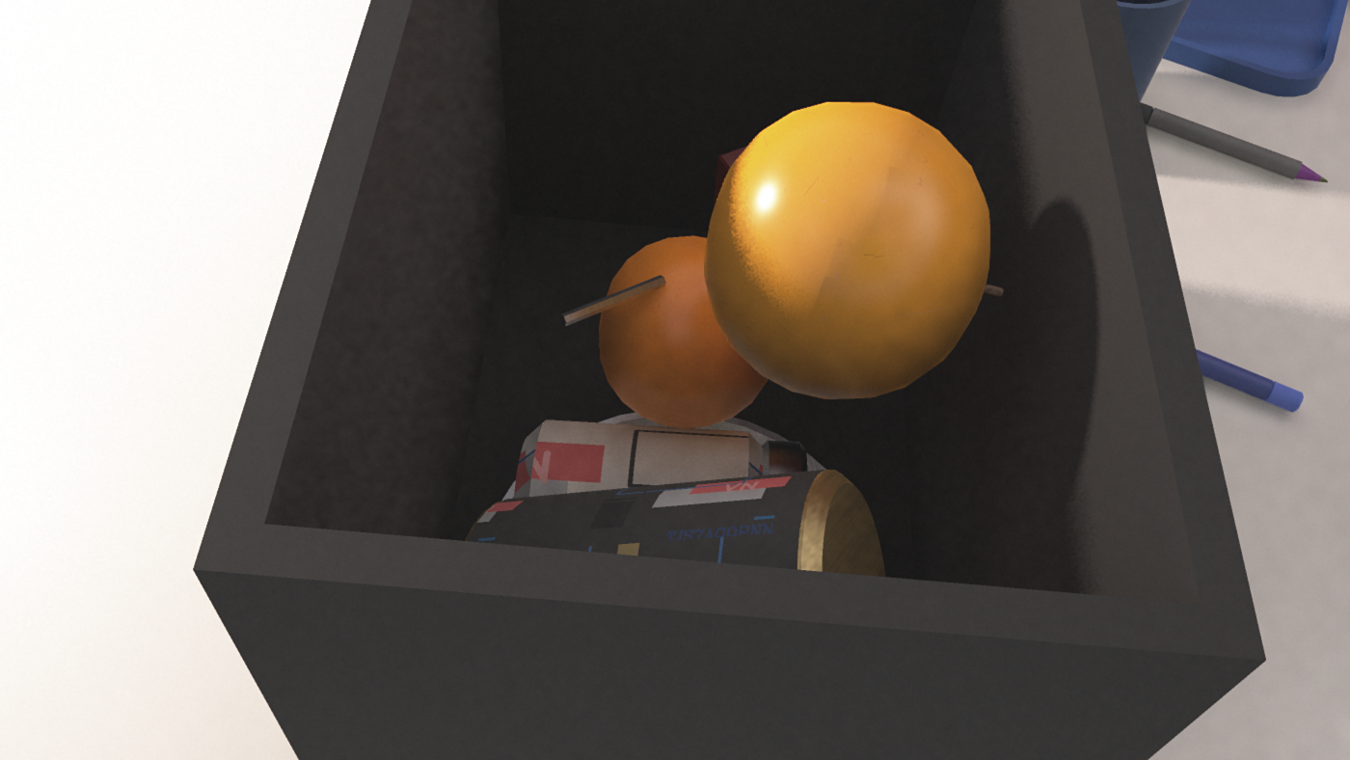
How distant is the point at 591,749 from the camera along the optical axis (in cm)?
29.7

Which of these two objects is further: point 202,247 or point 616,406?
point 202,247

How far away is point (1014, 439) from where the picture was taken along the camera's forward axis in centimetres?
36.5

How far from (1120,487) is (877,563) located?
91mm

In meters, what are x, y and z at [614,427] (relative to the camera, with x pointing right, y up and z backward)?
(-0.021, -0.016, -0.428)

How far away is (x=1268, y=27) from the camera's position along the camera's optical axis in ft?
2.262

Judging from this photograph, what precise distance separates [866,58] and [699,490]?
0.737 feet

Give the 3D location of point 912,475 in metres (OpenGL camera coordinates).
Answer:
(0.095, -0.038, -0.497)

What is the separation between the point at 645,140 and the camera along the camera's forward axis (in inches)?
20.82

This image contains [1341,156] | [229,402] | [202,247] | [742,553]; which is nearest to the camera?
[742,553]

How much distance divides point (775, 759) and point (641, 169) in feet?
1.020

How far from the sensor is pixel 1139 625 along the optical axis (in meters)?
0.234

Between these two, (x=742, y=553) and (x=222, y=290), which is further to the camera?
(x=222, y=290)

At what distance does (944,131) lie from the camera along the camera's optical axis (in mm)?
495

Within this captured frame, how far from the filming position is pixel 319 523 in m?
0.275

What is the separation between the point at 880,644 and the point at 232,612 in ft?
0.413

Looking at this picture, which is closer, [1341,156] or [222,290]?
[222,290]

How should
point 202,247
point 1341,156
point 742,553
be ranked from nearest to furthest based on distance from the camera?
1. point 742,553
2. point 202,247
3. point 1341,156

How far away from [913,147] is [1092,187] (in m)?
0.048

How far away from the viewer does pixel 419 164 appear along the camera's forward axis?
352 millimetres

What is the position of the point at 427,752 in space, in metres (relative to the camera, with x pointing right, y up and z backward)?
(-0.061, -0.092, -0.306)

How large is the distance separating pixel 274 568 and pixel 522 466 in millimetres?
188

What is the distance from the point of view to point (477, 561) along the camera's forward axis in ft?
0.762
